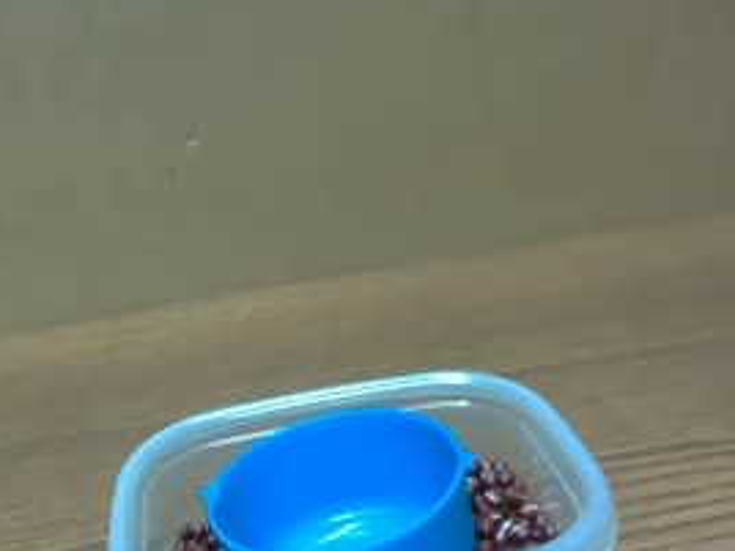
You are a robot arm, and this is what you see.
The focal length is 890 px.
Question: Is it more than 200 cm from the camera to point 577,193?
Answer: nope

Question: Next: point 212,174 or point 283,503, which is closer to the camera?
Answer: point 283,503

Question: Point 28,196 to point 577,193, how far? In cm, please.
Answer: approximately 37.6 cm

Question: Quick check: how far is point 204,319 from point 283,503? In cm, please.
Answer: approximately 28.5 cm

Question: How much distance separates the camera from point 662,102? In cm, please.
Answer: approximately 64.0 cm

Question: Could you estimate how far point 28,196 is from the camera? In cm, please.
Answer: approximately 57.5 cm

